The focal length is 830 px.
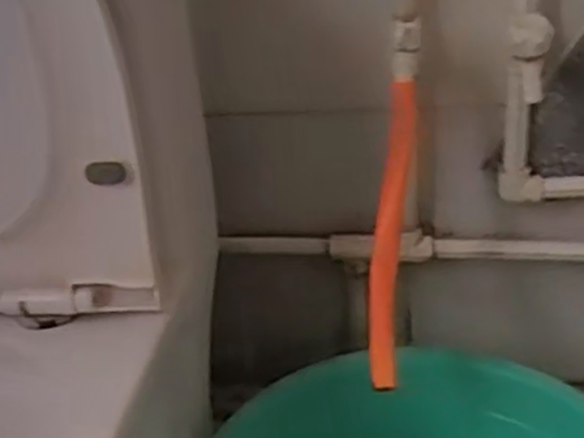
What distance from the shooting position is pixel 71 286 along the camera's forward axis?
0.719 meters

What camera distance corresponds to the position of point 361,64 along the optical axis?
2.924ft

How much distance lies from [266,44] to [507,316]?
1.625ft

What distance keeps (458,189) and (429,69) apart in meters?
0.163

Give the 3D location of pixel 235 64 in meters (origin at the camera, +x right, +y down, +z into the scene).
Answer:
(-0.059, -0.160, 0.859)

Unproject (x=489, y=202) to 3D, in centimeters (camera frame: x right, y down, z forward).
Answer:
(23.8, -2.0, 101.0)

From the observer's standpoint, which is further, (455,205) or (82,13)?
(455,205)

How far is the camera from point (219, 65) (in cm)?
85.3

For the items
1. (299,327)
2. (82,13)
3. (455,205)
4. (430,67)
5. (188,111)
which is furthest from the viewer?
(299,327)

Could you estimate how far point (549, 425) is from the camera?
85.6 cm

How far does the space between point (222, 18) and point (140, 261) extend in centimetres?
27.7

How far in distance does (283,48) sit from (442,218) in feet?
0.974

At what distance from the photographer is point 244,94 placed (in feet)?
2.866

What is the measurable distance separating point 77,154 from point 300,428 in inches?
17.35

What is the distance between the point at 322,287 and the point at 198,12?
0.430m

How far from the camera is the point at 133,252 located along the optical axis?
2.314 ft

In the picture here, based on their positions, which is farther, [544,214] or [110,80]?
[544,214]

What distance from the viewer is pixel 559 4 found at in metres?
0.869

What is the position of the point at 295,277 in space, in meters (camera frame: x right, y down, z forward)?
(0.004, 0.076, 1.089)

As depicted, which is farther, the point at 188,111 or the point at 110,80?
the point at 188,111

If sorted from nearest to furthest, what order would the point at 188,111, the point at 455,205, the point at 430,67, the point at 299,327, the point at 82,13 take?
the point at 82,13, the point at 188,111, the point at 430,67, the point at 455,205, the point at 299,327

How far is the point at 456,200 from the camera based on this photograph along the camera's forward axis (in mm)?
1006

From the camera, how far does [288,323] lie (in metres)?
1.103
